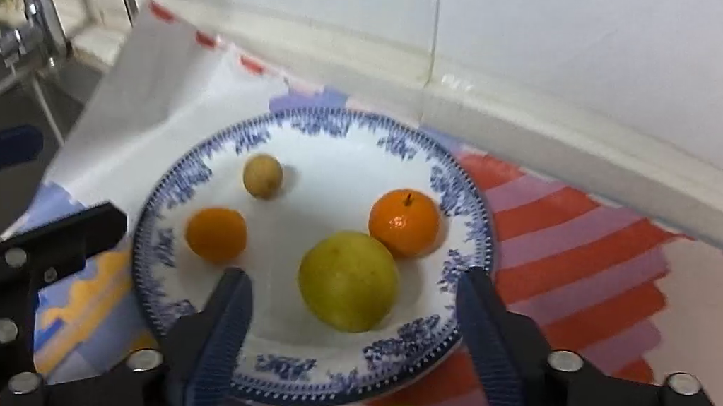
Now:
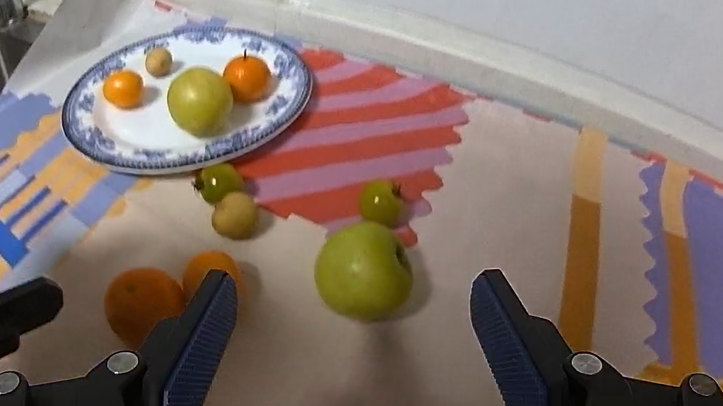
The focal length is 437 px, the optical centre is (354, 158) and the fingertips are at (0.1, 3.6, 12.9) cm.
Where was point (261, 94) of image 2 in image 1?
[429, 248]
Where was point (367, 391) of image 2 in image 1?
out of view
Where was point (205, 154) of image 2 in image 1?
[369, 375]
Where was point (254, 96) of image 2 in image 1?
[419, 252]
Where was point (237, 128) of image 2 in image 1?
[404, 316]
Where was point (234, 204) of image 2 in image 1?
out of view
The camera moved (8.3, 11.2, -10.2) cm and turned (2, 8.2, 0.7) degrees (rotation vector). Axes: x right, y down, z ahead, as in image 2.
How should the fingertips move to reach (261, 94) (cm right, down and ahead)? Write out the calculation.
Match in image 1: (429, 248)
Lens distortion: small
Without the rotation = (429, 248) rotated by (-2, -8.2, -0.7) degrees = (367, 262)
Disparity in y = 262 − 94 = 168 px
Pixels from centre = 262 − 158 = 104 px
Depth = (focal length × move down − pixels from centre × move ahead) / disparity = (437 × 11.2 − 104 × (-10.2)) / 168 = (4894.4 − (-1060.8)) / 168 = 5955.2 / 168 = 35.4 cm
Right of the camera ≈ -7.7 cm
Down from the camera ≈ -5.3 cm
From the fingertips = (right, down, depth) − fingertips = (-7.7, -5.3, 35.4) − (0.1, 3.6, 12.9) = (-7.8, -8.9, 22.5) cm
Between the fingers? no
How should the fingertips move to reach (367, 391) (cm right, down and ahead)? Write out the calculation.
Match in image 1: out of view, so can't triangulate
Estimated depth ≈ 18.8 cm
Right of the camera ≈ 0.6 cm
Down from the camera ≈ 11.2 cm
From the fingertips = (right, down, depth) − fingertips = (0.6, 11.2, 18.8) − (0.1, 3.6, 12.9) = (0.5, 7.6, 5.9) cm
Between the fingers? no
